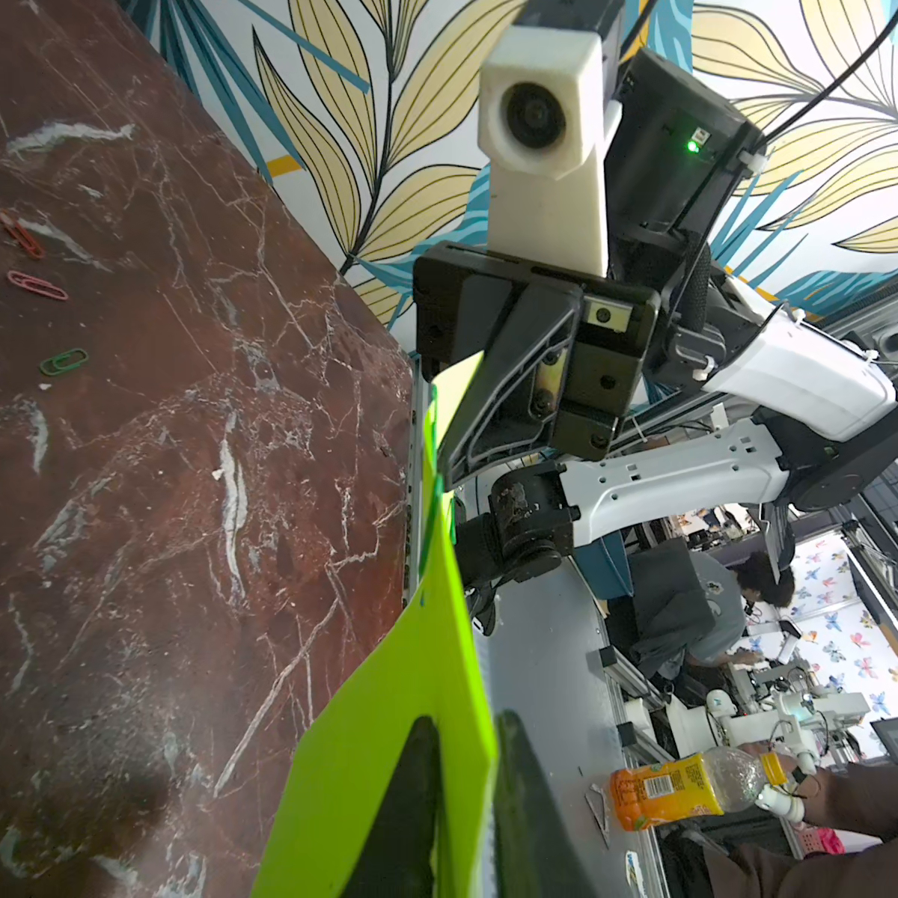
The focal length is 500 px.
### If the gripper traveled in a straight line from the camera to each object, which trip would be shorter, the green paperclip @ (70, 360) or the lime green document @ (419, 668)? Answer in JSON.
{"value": "the lime green document"}

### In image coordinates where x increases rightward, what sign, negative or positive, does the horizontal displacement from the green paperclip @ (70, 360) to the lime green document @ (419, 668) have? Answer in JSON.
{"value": "positive"}

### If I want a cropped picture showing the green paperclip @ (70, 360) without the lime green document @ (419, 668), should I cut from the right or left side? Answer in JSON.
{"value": "right"}

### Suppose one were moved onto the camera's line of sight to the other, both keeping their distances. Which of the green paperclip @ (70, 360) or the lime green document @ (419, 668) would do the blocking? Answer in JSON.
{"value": "the lime green document"}

